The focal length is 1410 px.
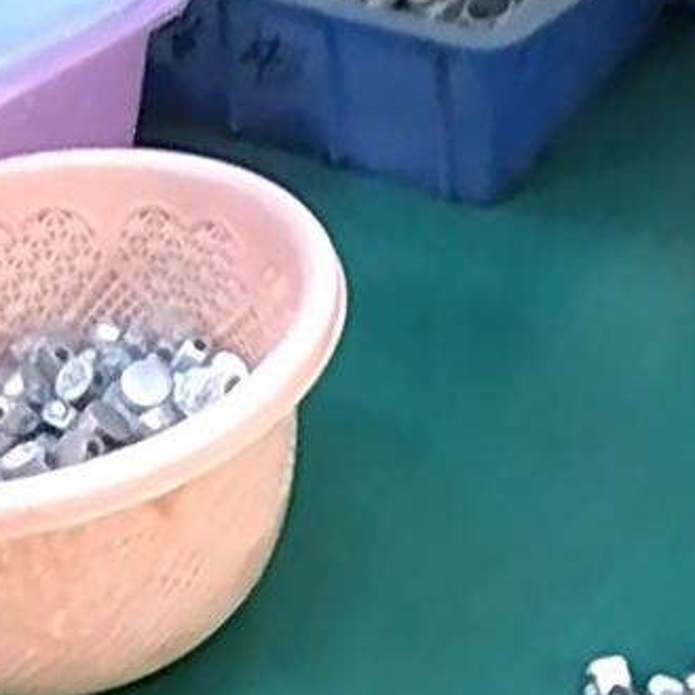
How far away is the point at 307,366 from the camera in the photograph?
0.303 m

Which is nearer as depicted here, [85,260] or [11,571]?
[11,571]

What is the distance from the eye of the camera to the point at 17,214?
1.281 feet

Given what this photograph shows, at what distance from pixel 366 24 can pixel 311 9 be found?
0.070 feet

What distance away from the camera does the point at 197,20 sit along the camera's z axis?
1.740ft

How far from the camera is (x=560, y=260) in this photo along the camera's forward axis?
1.573ft

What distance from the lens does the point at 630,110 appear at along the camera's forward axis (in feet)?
1.818

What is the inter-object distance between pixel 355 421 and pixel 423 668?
0.080m

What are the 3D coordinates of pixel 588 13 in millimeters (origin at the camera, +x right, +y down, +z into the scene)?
(88, -121, 513)

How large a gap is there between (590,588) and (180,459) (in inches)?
5.28

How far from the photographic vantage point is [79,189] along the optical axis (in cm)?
39.0

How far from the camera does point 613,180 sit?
1.701 ft

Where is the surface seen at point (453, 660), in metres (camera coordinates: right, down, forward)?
(0.025, 0.076, 0.351)

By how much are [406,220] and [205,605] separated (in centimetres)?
20.7

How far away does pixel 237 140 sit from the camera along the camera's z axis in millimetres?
558

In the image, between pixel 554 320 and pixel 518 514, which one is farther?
pixel 554 320

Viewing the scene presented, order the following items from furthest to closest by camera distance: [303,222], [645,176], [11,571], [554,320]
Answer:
[645,176], [554,320], [303,222], [11,571]

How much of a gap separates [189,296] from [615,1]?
0.767 ft

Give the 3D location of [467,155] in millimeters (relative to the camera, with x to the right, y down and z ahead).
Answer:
(42, -67, 494)

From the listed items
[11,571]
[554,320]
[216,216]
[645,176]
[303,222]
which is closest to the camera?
[11,571]

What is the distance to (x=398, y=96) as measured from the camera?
49.8 centimetres

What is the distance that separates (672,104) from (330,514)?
0.260 meters

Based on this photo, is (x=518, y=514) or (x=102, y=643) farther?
(x=518, y=514)
